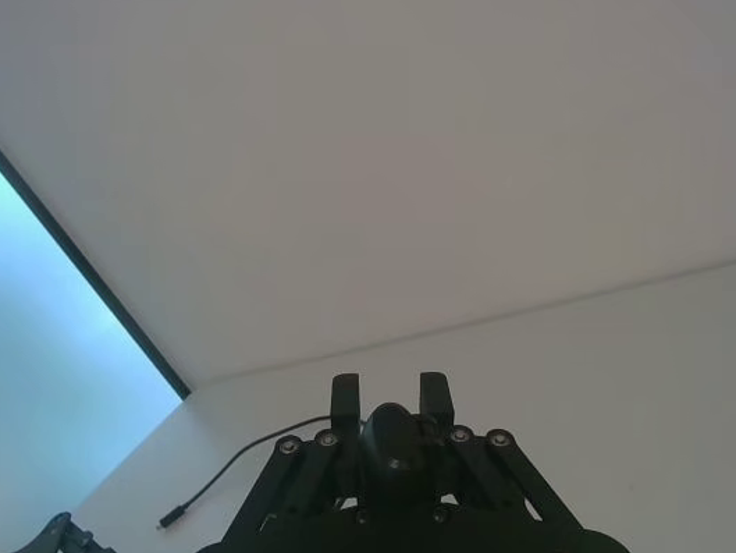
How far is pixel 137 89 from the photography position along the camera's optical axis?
0.769 m

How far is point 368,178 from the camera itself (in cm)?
67.9

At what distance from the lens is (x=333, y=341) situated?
86.0 cm

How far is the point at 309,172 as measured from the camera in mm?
711

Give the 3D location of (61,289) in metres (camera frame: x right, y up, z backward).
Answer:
(-0.579, -0.024, -1.028)

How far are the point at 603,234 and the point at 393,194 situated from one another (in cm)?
24.5

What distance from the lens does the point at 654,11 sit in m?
0.471

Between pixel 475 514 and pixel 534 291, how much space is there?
576 mm

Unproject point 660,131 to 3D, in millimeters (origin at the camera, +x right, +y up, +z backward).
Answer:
(276, 137, -516)

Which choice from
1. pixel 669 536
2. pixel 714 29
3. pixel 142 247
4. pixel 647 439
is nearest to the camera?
pixel 669 536

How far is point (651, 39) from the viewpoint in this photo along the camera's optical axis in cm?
48.2

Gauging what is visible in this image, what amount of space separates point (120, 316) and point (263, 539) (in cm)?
106.7

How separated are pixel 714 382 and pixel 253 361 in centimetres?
74.8

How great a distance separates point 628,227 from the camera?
1.883 feet

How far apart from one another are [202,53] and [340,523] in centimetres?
70.0

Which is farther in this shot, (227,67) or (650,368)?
(227,67)

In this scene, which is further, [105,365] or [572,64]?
[105,365]

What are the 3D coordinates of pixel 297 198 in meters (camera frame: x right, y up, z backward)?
(-0.096, 0.105, -0.742)

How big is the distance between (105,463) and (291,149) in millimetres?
768

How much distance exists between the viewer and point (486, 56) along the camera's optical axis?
0.549 meters

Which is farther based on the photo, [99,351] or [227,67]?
[99,351]

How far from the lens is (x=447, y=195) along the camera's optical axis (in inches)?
25.37

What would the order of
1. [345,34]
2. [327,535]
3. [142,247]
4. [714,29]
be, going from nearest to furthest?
[327,535] → [714,29] → [345,34] → [142,247]
